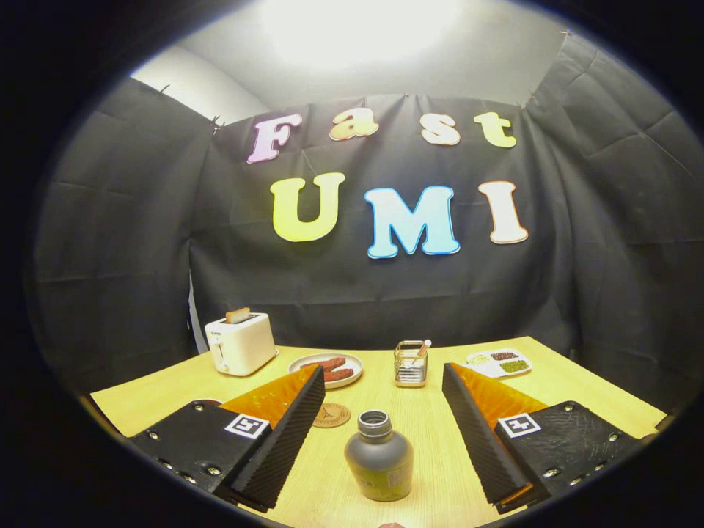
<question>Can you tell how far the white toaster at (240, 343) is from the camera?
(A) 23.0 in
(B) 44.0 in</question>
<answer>(A)</answer>
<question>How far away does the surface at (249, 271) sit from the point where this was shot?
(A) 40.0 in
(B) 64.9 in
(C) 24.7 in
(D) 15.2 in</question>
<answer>(A)</answer>
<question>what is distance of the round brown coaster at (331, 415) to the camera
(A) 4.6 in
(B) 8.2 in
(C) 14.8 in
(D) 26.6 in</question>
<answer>(C)</answer>
